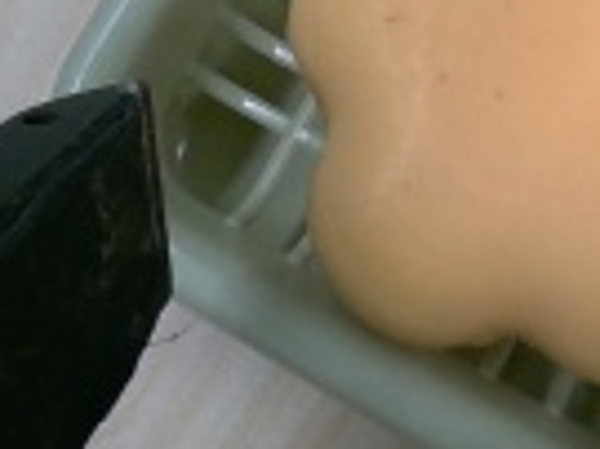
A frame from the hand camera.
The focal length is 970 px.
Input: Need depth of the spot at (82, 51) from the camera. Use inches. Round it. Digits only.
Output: 5
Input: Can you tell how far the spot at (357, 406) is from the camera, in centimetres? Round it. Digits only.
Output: 12
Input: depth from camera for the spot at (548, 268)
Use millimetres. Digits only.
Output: 98
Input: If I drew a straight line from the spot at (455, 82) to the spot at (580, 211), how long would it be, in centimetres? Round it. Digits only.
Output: 2
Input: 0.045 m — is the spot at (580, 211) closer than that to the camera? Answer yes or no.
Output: No
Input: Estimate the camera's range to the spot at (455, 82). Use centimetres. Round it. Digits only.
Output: 10
